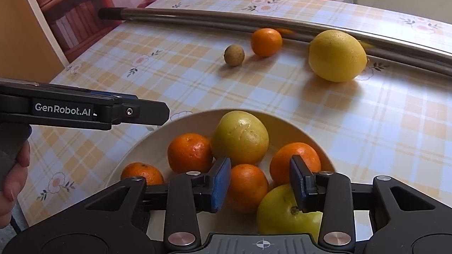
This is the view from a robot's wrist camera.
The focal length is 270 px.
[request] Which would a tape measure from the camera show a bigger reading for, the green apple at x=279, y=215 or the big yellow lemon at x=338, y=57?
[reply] the big yellow lemon
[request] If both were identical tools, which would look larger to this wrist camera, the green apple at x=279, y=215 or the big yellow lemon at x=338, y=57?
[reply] the green apple
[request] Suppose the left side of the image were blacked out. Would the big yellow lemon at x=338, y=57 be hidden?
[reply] no
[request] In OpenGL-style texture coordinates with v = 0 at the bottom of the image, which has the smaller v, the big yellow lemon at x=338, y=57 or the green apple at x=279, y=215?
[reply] the green apple
